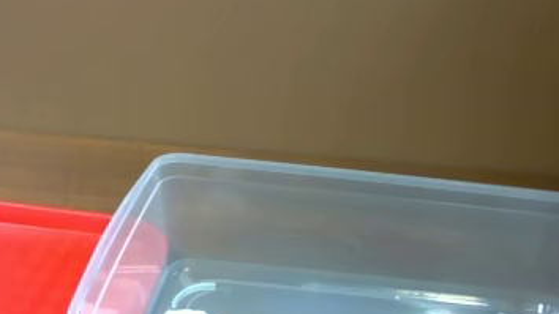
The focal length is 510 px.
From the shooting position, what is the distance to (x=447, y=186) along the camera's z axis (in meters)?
0.357

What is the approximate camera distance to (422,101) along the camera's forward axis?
0.600 metres

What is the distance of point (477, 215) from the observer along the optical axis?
1.172 feet

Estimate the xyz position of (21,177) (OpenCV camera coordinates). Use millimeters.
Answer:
(-263, 21, 510)

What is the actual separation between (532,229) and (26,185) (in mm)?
449

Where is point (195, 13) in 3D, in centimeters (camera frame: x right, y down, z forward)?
(-9.2, -15.6, 55.6)

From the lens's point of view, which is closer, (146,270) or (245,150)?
(146,270)

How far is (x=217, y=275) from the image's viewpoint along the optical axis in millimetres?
387

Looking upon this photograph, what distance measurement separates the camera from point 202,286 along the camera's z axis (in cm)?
38.1

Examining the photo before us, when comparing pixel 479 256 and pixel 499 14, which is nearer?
pixel 479 256

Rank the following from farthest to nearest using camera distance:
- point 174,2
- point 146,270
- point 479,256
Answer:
point 174,2 → point 479,256 → point 146,270

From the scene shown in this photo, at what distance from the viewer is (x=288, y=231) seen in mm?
372

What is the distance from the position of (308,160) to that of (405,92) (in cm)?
13.6

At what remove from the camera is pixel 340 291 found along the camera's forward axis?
1.269 ft

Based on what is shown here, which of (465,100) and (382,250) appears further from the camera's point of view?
(465,100)

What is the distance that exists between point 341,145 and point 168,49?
0.763 ft

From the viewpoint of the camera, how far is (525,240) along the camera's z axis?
0.363 meters

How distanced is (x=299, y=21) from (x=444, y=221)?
0.293 metres

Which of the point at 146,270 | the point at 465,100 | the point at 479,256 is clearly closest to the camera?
the point at 146,270

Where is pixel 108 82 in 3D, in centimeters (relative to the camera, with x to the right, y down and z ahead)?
(-19.9, -8.6, 58.8)

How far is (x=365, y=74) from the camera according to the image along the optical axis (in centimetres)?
58.6

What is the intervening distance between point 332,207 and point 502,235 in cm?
12.1

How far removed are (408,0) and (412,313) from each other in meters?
0.334
